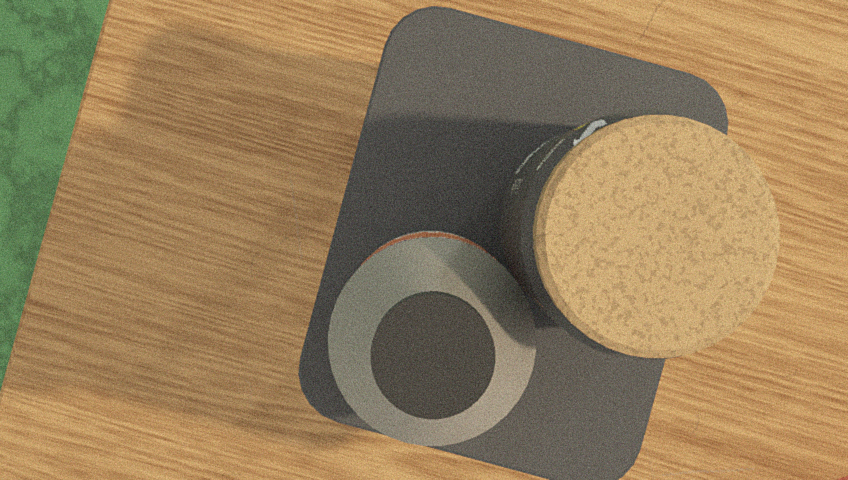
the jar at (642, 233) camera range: 37 centimetres
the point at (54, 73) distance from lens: 149 centimetres
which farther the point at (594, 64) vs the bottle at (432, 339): the point at (594, 64)
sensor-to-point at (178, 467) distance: 73 centimetres
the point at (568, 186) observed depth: 37 centimetres
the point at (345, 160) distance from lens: 72 centimetres
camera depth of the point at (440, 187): 51 centimetres
